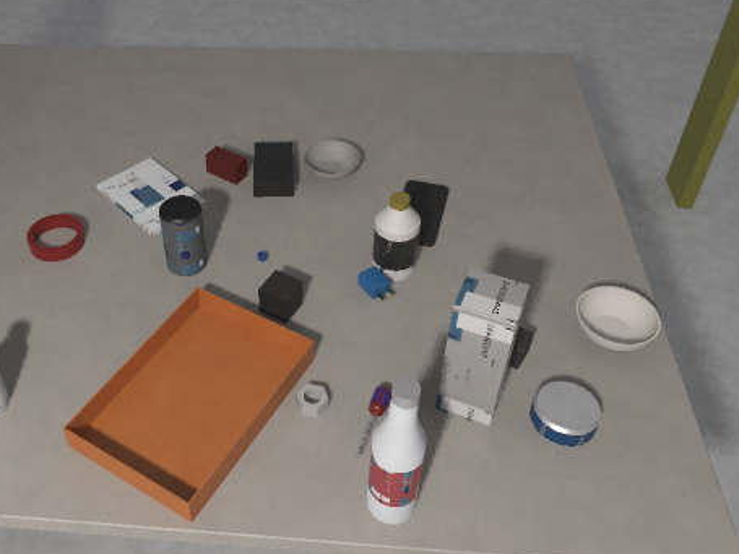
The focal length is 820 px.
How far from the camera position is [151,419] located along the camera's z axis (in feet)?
3.616

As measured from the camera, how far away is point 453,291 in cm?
131.2

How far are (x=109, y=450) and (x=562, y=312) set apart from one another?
0.693 metres

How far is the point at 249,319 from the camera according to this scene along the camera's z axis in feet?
3.967

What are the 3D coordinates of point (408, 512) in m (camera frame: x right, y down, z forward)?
(0.044, 0.283, 1.024)

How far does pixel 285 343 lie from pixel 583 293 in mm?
447

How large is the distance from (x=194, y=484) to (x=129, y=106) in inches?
35.11

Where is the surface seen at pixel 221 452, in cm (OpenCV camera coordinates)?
(-19.5, 23.0, 107.6)

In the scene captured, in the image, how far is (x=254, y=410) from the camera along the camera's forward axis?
3.695 ft

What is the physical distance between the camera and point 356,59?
1.789m

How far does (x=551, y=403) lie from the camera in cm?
113.1

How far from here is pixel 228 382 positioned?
115.5cm

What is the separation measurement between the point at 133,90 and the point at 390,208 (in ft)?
2.404

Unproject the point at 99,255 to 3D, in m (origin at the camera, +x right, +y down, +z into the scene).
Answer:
(-0.447, -0.034, 1.320)

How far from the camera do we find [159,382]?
45.13 inches

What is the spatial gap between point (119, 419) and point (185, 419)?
91 millimetres

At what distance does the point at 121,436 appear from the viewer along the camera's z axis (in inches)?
42.54
